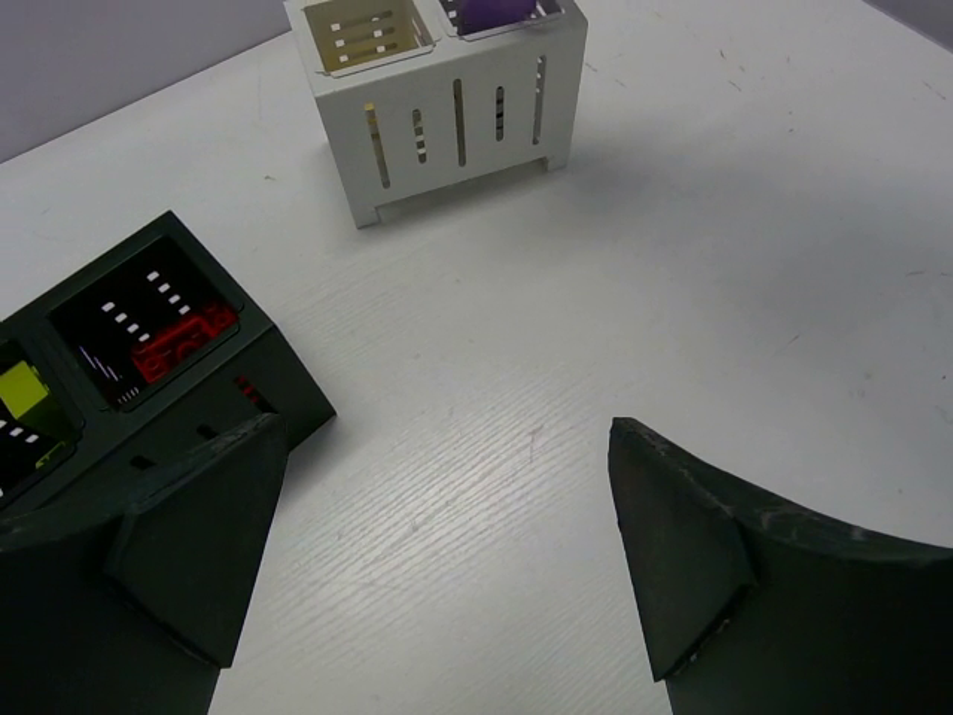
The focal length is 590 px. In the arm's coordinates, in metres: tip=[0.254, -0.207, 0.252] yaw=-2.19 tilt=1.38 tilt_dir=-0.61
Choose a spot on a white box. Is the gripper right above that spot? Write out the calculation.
White box: at (428, 107)
Going straight down, the gripper lands at: (466, 574)
Offset right in the image ≈ -0.027 m
Offset up in the image ≈ 0.289 m
Image right, in the arm's axes = (cos(yaw), sin(yaw)) = (cos(-2.19), sin(-2.19)) = (-0.580, -0.814)
Image up, in the arm's axes = (-sin(yaw), cos(yaw)) = (0.814, -0.580)
Move = offset right · image right + offset up · image up = -0.027 · (-0.580, -0.814) + 0.289 · (0.814, -0.580) = (0.251, -0.146) m
Goal = tip + move = (0.254, -0.207) + (0.251, -0.146) = (0.505, -0.353) m
Distance to move = √(0.251² + (-0.146)²) = 0.290 m
Lined up (within 0.02 m)? 0.290 ≥ 0.02, so no
